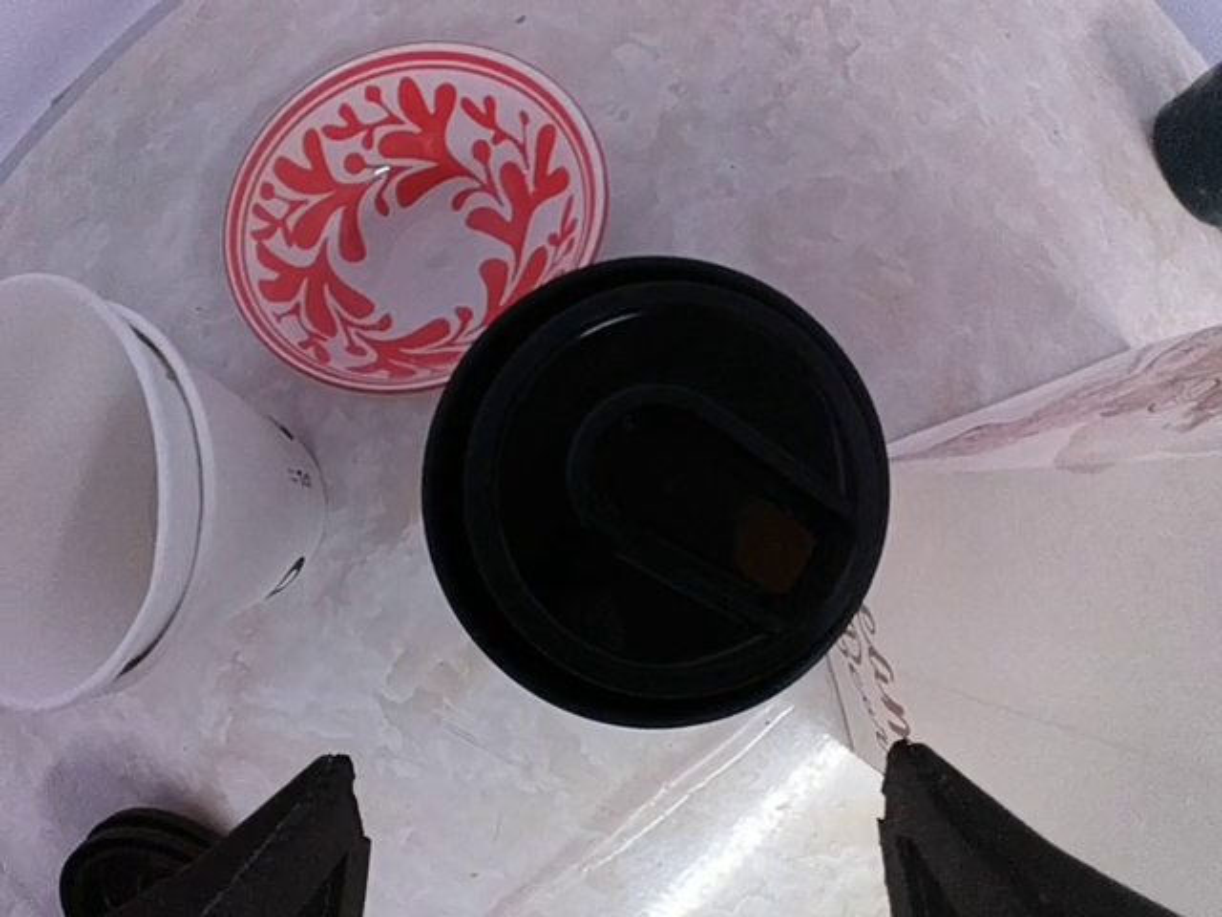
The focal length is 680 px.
[request] How wide is the black lid @ [655, 459], for grasping purposes? Roughly is fine.
[reply] 79 millimetres
[request] I want to know how far the black lid @ [655, 459] is from the camera. Roughly is fine.
[reply] 111 millimetres
